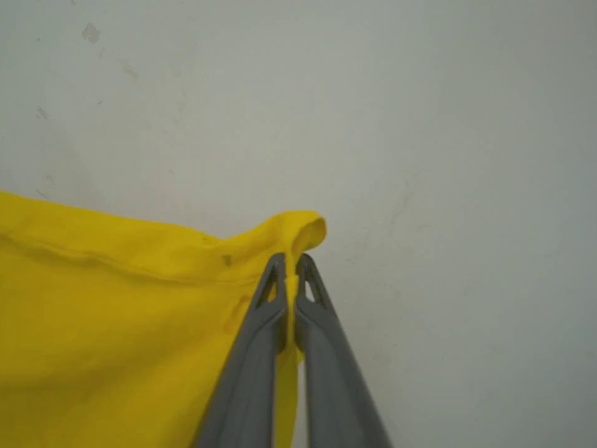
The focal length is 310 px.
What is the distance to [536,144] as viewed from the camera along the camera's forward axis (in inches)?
10.82

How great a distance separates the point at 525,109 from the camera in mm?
268

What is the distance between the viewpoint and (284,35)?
26.4cm

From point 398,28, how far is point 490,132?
0.395 ft

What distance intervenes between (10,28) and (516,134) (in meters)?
0.466

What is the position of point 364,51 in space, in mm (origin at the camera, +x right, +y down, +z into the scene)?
(54, -143, 264)

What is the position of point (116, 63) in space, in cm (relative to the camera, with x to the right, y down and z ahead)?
(-16.7, -14.7, 28.6)

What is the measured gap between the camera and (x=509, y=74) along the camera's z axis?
0.854 feet

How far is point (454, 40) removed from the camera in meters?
0.257

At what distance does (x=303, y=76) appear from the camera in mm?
282

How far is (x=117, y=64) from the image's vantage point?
287 millimetres

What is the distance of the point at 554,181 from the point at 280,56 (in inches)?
10.64

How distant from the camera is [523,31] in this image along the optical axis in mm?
250

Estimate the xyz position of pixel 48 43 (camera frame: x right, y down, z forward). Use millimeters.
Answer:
(-228, -164, 280)

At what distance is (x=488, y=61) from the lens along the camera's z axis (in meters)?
0.259

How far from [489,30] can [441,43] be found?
0.038 meters

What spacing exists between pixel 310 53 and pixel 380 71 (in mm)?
62

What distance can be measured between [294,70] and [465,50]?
141mm
